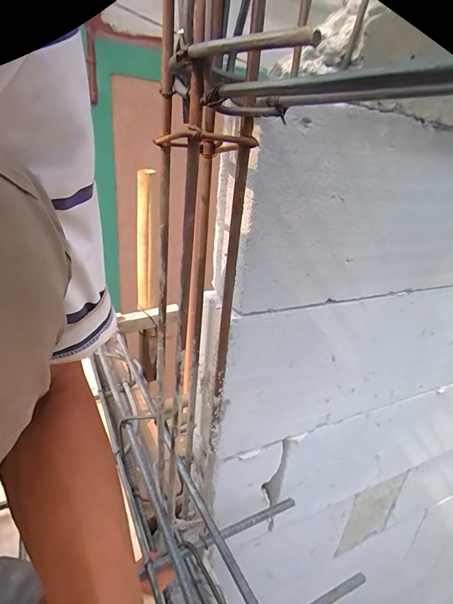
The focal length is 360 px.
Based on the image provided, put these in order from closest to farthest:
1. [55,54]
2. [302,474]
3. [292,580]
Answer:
[55,54] < [302,474] < [292,580]

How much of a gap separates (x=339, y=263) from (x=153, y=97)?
0.821 feet

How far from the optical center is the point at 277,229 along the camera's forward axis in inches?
13.63

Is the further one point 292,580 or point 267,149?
point 292,580

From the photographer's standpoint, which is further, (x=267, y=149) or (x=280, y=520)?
(x=280, y=520)

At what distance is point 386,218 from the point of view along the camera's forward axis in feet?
1.296

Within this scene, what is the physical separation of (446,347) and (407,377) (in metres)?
0.080

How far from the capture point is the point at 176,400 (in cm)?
34.1

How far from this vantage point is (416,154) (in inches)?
15.62

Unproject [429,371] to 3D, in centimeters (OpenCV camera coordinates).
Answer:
(33.6, 11.5, 60.4)

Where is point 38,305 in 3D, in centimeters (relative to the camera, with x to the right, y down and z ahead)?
(-7.4, 0.1, 14.3)

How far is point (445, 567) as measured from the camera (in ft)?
4.280

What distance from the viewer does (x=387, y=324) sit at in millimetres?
496

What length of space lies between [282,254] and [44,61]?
24.6 cm

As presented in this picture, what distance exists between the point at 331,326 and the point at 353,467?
1.052ft

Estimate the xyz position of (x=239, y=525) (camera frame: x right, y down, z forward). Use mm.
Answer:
(17, 282, 461)

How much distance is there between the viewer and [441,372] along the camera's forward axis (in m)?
0.616

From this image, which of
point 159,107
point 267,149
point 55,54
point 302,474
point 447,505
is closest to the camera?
point 55,54

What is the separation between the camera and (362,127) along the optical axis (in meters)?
0.335

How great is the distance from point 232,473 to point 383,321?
0.928 ft

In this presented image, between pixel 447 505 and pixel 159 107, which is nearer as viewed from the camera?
pixel 159 107

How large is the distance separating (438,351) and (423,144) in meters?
0.345

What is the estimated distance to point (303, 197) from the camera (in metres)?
0.342
